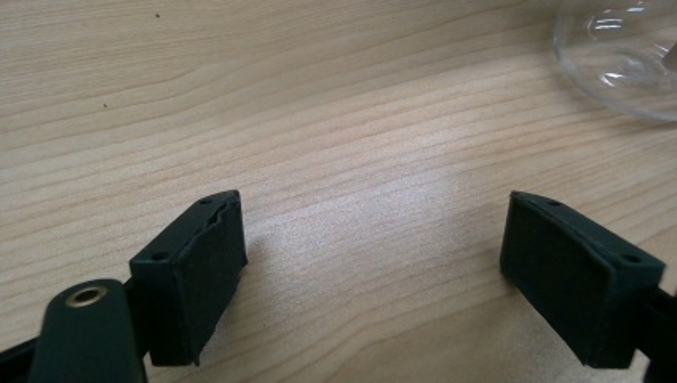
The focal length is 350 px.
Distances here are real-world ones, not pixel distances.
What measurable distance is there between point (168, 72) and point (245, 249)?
0.09 m

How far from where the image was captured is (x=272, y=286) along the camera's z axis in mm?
100

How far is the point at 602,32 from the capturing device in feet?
0.50

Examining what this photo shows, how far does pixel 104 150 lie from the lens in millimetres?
123

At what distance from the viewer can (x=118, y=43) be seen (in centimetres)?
15.1

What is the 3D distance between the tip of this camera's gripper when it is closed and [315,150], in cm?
3.0

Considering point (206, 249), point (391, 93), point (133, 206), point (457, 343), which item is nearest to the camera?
point (206, 249)

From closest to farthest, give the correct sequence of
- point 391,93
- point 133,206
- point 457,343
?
point 457,343
point 133,206
point 391,93

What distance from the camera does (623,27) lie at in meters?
0.15

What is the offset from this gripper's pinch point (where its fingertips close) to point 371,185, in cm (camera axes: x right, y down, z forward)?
(0.1, -0.9, 0.2)

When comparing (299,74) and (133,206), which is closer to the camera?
(133,206)

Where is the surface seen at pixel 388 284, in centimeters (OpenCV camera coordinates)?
(1.4, 2.7, 10.0)

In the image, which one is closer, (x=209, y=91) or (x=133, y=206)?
(x=133, y=206)

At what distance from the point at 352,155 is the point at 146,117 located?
0.08 meters

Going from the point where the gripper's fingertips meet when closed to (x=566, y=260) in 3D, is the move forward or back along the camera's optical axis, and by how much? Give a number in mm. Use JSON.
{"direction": "back", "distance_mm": 45}

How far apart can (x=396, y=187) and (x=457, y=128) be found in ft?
0.12

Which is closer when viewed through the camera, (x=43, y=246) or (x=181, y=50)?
(x=43, y=246)

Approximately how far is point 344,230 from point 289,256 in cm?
1.8

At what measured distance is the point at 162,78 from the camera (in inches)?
5.53

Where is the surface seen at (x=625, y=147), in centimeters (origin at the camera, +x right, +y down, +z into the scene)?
(10.2, -1.6, 12.3)

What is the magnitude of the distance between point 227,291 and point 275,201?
0.04 m

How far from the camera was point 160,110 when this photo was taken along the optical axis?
132 millimetres

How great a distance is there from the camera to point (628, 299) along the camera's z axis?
0.194ft

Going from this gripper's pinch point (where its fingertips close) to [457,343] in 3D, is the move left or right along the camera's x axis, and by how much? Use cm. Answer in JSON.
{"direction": "right", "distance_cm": 2.2}

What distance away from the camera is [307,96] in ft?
0.44

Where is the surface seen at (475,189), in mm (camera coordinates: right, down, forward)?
(45, -1, 115)
